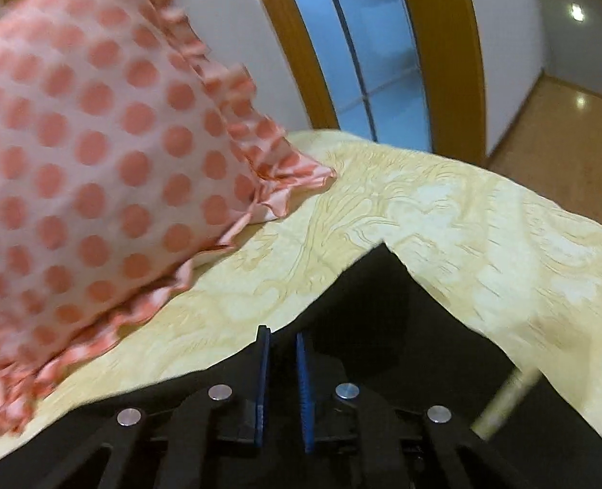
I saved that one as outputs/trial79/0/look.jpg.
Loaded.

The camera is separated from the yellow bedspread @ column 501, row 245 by one hundred sixty-six millimetres.
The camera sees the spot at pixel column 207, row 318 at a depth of two hundred six millimetres.
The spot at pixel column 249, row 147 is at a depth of two hundred ninety-three millimetres.
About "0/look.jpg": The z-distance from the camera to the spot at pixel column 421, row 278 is one hundred seventy-two millimetres.
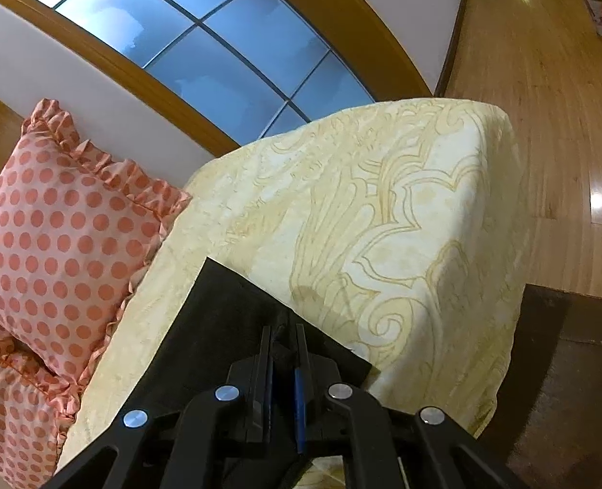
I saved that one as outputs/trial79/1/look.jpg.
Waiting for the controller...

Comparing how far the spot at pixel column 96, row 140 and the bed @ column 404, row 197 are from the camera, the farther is the spot at pixel column 96, row 140.
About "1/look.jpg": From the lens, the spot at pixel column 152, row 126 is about five hundred seventy-eight millimetres away.
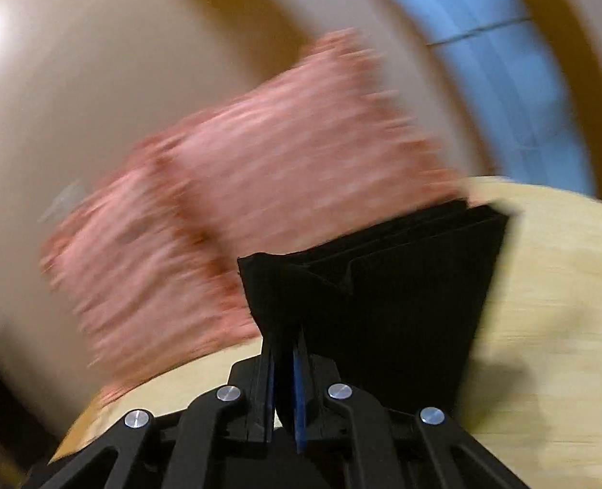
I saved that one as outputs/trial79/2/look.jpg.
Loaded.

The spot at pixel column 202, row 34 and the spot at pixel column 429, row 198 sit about five hundred seventy-six millimetres from each other.
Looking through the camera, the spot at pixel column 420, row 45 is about five hundred forty millimetres away.
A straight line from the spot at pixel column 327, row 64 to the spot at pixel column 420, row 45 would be two hundred eighty-nine millimetres long.
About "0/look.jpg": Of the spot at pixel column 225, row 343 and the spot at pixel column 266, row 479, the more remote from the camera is the spot at pixel column 225, row 343.
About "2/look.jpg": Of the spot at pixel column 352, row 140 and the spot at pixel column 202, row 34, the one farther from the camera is the spot at pixel column 202, row 34.
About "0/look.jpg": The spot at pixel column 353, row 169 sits two hundred eighty-one millimetres from the camera.
